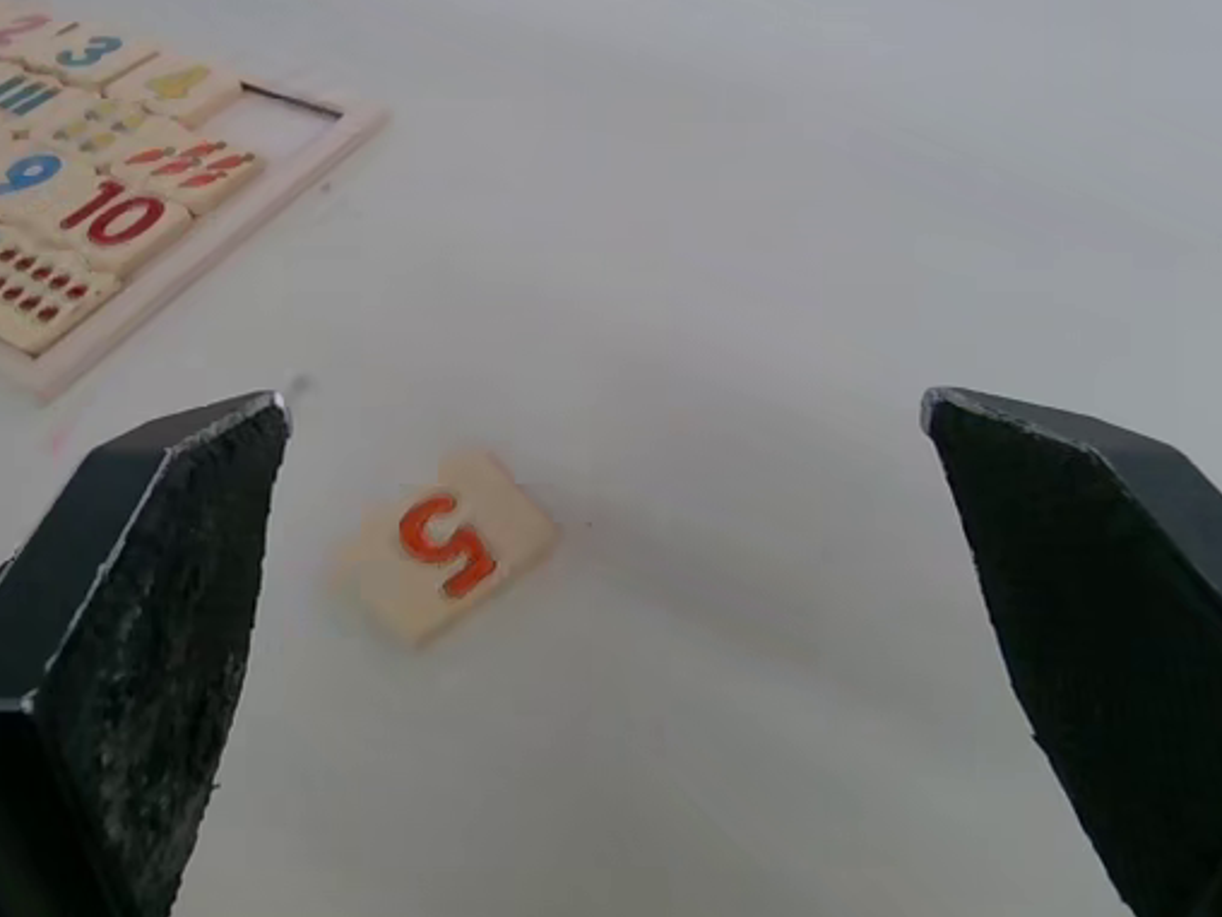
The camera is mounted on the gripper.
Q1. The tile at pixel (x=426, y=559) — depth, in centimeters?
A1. 17.3 centimeters.

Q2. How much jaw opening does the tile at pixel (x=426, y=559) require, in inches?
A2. 1.4 inches.

